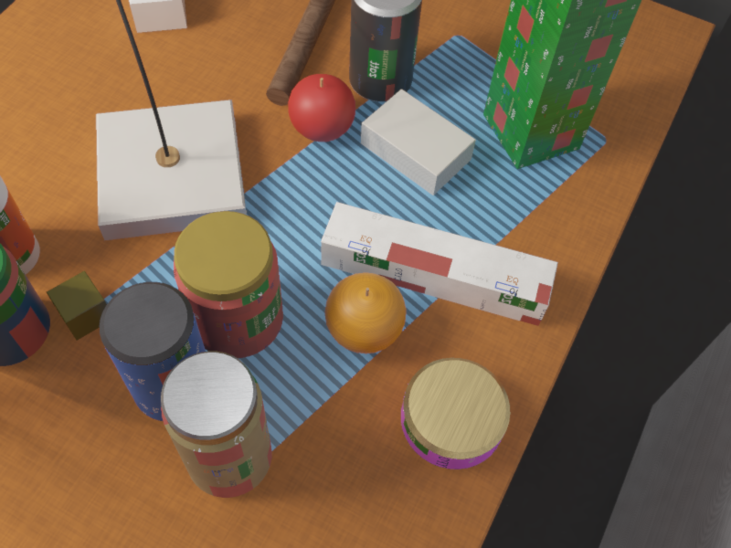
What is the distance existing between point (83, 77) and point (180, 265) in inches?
13.62

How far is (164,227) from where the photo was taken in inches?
29.80

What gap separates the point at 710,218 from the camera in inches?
74.97

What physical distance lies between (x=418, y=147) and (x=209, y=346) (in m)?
0.271

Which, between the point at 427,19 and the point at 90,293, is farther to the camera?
the point at 427,19

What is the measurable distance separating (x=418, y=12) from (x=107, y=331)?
0.411 metres

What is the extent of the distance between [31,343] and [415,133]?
39.1cm

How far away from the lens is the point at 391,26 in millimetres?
763

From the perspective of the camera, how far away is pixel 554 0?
657 mm

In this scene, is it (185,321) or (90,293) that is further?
(90,293)

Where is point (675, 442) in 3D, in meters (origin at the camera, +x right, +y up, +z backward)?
(0.494, -0.268, -1.326)

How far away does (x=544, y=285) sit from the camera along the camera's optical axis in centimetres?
70.8

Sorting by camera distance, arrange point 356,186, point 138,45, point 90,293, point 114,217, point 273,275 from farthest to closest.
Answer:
point 138,45 > point 356,186 > point 114,217 > point 90,293 > point 273,275

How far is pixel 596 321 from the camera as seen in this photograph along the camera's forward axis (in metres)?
1.760

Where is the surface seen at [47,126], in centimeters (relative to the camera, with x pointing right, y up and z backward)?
(-31.5, 14.6, -82.4)

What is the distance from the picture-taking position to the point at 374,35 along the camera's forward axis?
2.538 ft

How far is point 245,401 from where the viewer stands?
54.4cm
